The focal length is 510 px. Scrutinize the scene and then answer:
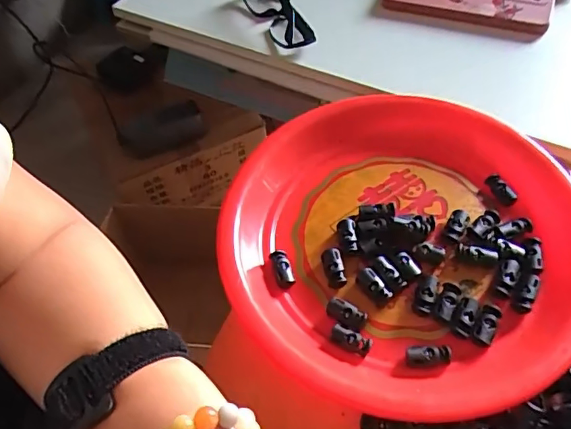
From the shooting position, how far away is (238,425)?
22.4 centimetres

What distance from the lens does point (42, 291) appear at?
0.883ft

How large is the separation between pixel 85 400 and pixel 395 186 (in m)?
0.270

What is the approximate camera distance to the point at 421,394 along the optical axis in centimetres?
29.9

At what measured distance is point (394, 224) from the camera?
37.1 cm

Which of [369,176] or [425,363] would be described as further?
[369,176]

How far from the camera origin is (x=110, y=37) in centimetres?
121.6

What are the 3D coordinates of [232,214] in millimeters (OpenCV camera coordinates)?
(-37, 0, 362)

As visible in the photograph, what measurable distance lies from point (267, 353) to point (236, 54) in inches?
12.41

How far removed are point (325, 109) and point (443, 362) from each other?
22.5 centimetres

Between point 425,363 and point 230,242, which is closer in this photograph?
point 425,363

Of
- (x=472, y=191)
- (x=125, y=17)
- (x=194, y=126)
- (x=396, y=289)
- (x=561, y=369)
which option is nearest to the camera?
(x=561, y=369)

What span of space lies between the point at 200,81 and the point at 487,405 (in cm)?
50.1

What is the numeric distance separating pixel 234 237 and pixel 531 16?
0.380m

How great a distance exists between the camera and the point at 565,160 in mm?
412

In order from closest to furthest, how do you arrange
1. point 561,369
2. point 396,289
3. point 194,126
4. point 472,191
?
point 561,369 < point 396,289 < point 472,191 < point 194,126

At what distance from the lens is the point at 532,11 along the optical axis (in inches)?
19.83

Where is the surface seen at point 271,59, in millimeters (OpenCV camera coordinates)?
(-14, -153, 497)

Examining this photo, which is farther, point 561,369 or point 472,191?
point 472,191

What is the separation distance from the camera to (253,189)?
379mm

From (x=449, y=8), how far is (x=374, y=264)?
33.0cm

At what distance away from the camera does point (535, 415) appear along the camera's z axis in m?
0.285

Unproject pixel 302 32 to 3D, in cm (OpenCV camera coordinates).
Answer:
(1.6, -17.6, 48.8)
